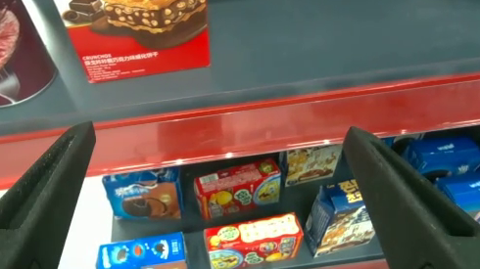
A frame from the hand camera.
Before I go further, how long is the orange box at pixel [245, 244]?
about 0.133 metres
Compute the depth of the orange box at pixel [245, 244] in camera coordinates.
about 0.449 metres
